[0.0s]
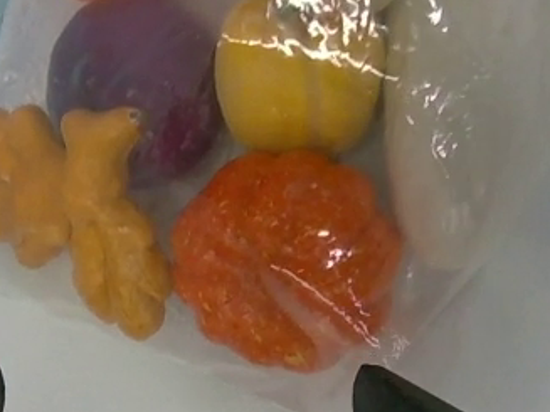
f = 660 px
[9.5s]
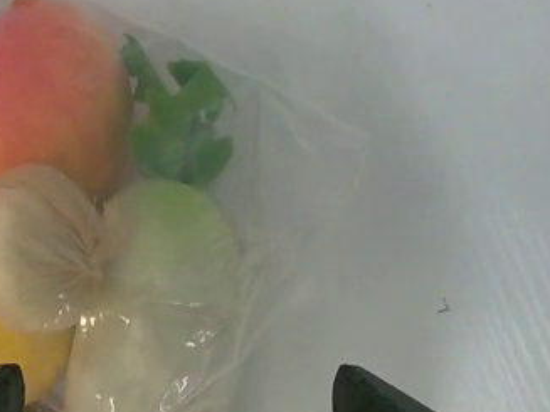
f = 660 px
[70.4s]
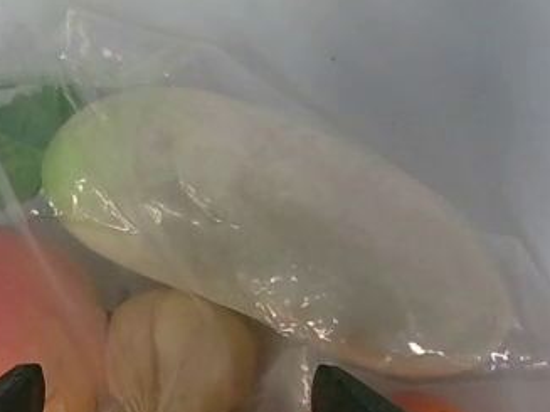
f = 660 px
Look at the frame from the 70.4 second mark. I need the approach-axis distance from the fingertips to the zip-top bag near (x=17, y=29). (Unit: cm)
13.6cm

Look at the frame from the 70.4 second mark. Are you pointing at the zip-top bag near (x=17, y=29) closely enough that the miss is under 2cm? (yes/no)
no

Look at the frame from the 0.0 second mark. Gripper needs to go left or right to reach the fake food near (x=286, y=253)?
right

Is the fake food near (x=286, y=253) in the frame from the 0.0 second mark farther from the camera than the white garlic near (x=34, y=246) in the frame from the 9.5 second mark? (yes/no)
yes

